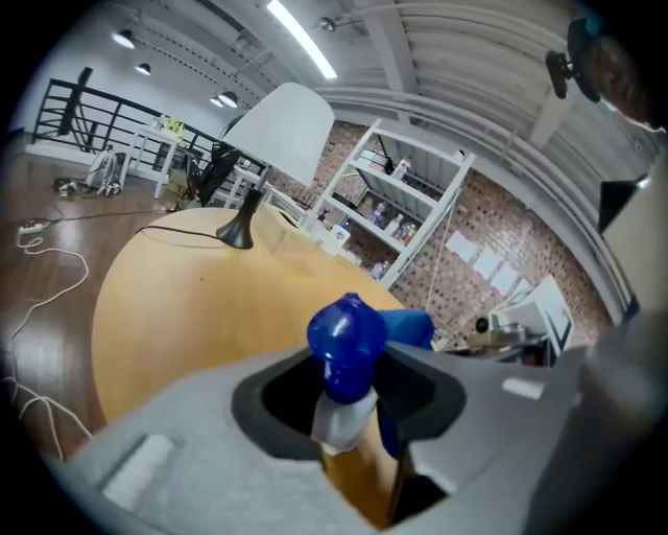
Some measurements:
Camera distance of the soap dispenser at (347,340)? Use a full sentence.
Measured from the camera, the soap dispenser at (347,340) is 0.077 meters away.
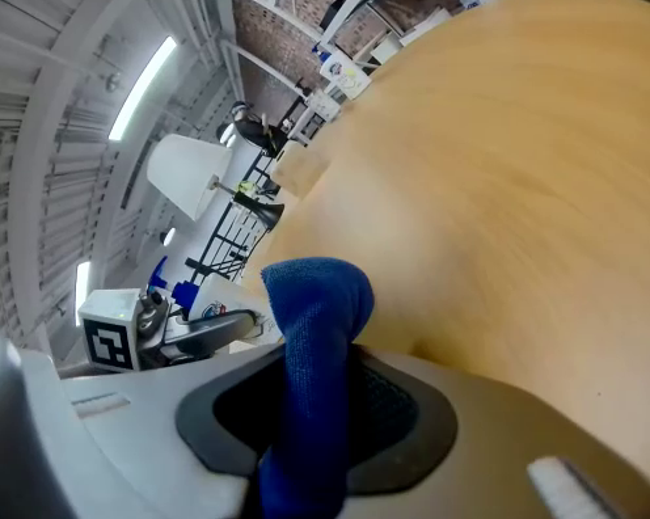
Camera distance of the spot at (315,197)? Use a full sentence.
Measured from the camera, the spot at (315,197) is 0.370 meters away.
